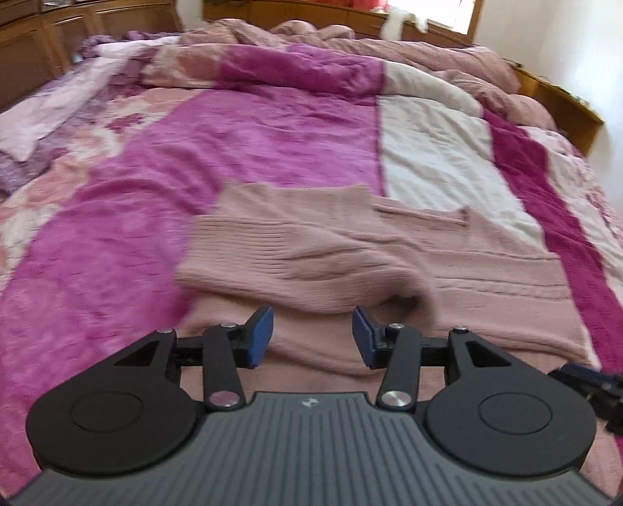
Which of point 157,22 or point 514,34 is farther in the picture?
point 514,34

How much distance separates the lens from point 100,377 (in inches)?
2.25

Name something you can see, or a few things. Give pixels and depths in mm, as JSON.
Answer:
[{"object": "bedspread", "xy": [273, 128], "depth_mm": 445}, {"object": "sleeve", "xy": [304, 268], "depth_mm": 235}]

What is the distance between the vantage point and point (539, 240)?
1.182 ft

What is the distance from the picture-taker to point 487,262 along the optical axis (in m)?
0.30

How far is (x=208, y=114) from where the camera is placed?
0.49 metres

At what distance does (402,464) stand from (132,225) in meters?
0.31

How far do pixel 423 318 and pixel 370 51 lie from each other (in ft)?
3.21

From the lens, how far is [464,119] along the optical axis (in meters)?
0.57

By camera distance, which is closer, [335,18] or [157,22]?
[157,22]

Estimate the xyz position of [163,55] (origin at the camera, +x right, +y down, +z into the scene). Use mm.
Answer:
(-380, -486, 561)

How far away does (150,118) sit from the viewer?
465 mm

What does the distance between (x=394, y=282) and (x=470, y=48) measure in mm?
1252

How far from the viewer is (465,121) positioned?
568mm

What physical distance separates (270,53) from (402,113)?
32.7 centimetres

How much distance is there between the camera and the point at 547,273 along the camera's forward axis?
0.29 m

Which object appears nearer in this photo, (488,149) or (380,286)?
(380,286)

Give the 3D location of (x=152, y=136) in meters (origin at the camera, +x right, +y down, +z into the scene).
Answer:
(-0.265, -0.180, 0.411)
